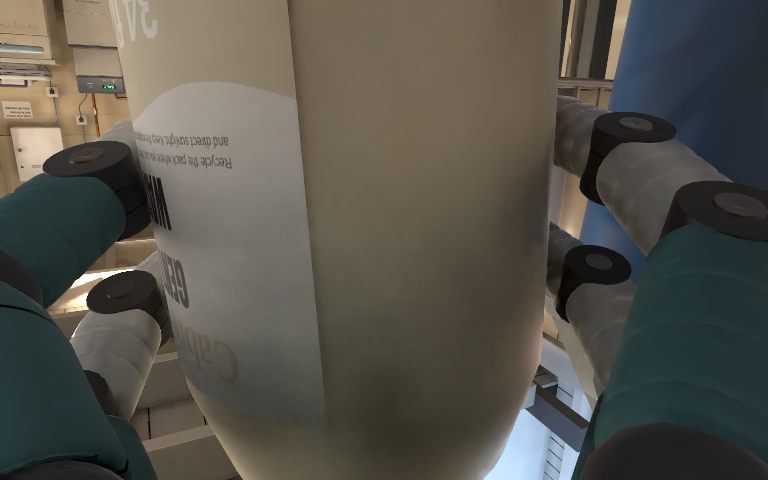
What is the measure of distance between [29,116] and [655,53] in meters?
5.32

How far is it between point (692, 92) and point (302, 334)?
0.16m

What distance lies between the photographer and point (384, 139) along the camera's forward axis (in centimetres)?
7.7

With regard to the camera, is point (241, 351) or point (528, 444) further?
point (528, 444)

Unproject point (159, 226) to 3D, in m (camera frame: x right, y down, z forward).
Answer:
(-0.045, -0.003, 0.098)

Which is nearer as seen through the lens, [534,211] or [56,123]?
[534,211]

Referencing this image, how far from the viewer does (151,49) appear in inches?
3.17

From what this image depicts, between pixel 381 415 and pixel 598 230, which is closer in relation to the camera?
pixel 381 415

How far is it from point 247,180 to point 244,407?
0.05 meters

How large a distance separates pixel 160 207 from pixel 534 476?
279.6 cm

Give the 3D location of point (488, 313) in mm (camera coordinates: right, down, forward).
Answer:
(20, 14, 94)

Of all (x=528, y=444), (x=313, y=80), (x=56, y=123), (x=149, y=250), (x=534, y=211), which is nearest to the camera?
(x=313, y=80)

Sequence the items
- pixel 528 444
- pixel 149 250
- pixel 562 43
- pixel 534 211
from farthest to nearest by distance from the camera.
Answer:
pixel 149 250
pixel 528 444
pixel 562 43
pixel 534 211

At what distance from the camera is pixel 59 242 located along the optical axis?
0.269ft

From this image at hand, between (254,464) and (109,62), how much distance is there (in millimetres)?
5033

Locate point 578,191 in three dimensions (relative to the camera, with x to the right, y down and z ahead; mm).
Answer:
(244, -61, 613)

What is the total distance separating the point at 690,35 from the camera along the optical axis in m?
0.16

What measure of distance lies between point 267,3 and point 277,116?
0.02m

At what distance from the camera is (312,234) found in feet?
0.27

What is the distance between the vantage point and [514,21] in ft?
0.27

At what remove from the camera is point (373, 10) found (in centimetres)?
7.1

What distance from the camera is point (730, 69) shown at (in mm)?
156

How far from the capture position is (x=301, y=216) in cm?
7.9
